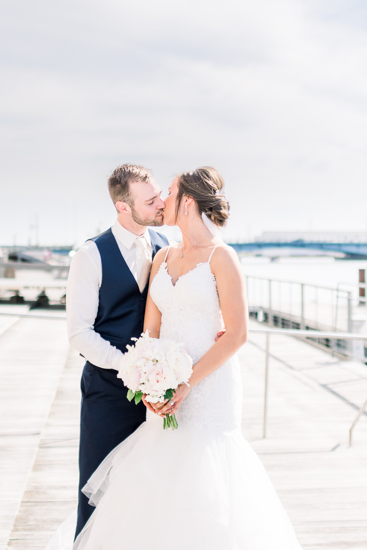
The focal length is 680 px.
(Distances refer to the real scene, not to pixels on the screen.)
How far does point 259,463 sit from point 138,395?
577mm

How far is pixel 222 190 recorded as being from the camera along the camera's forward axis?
2.79 meters

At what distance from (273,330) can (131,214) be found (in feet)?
10.5

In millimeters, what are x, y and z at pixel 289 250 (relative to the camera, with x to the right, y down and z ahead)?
(8669, -2055, 55729)

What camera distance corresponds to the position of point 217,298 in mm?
2795

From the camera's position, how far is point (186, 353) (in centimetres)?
267

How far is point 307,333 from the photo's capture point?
5.86 meters

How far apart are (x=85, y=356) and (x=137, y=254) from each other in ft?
1.57

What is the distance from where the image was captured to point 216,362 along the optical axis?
2728 millimetres

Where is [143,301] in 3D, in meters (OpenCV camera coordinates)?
(-0.17, 0.11, 2.96)

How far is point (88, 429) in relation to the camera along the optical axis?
2962 millimetres

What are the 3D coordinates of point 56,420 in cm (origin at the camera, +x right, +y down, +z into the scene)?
(-126, 144, 691)

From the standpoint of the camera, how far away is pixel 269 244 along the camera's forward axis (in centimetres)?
5494

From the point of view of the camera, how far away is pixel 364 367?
10500mm

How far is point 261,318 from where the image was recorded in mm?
21804

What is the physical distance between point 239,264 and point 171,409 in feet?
2.14

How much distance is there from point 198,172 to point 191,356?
741mm
